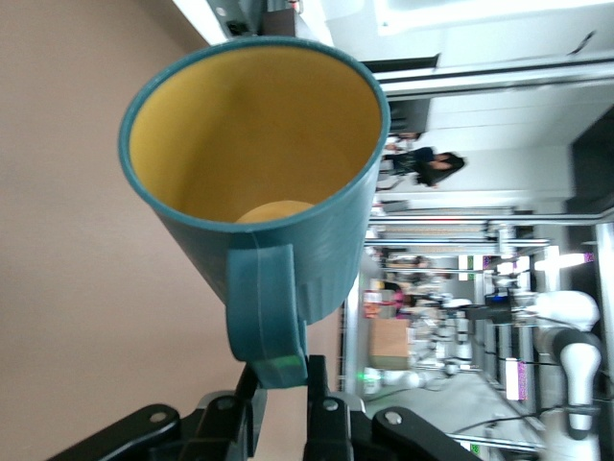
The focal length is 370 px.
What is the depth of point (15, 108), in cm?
32.6
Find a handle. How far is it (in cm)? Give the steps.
Location: (265, 327)
Edge pixels: (226, 319), (296, 315)
Span in pixels = √((296 - 226)² + (319 - 315)²) = 70 px
Physical span ≈ 1.6 cm
Depth = focal length · physical span / span in pixels = 370 · 1.6 / 70 = 8.5 cm
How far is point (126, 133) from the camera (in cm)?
10.6
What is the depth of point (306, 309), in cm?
13.1
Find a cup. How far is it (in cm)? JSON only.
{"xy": [252, 141], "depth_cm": 15.8}
